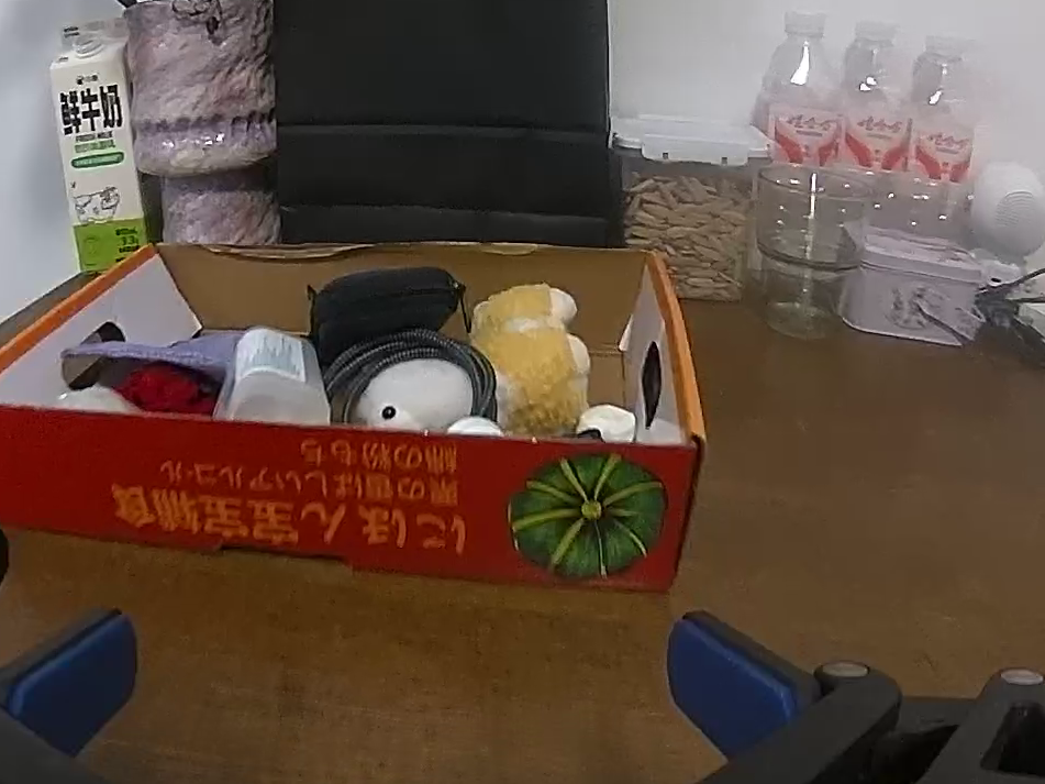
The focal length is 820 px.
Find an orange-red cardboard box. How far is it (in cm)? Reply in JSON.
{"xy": [510, 510], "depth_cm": 30.6}
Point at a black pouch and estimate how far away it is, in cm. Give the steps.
Location: (363, 307)
Edges: (311, 331), (457, 279)
Apparent size = √((457 - 311)² + (331 - 279)²) = 155 px
Actual size ≈ 7.5 cm
Distance from the camera = focal length · actual size / apparent size = 820 · 7.5 / 155 = 39.7 cm
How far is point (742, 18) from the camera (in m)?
0.574
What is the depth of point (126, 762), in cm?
25.1
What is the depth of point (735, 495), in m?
0.373
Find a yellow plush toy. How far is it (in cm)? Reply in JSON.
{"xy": [541, 361], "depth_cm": 38.7}
